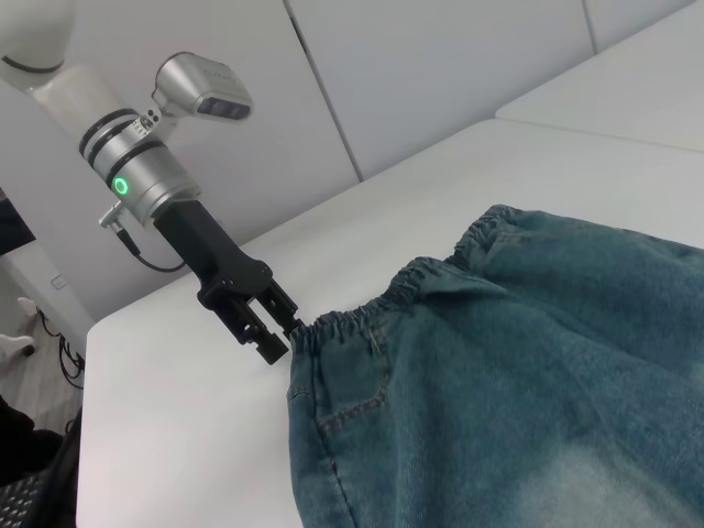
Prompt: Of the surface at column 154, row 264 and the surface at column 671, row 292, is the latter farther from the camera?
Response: no

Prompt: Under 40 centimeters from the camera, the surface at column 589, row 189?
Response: no

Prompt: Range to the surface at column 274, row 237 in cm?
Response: approximately 84.2 centimeters

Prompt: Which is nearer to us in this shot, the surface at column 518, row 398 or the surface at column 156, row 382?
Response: the surface at column 518, row 398

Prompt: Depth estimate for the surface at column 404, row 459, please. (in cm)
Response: approximately 38.3 centimeters

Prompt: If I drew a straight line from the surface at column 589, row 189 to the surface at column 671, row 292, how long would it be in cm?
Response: approximately 23.6 centimeters

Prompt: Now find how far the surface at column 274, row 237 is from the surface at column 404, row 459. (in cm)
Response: approximately 50.0 centimeters

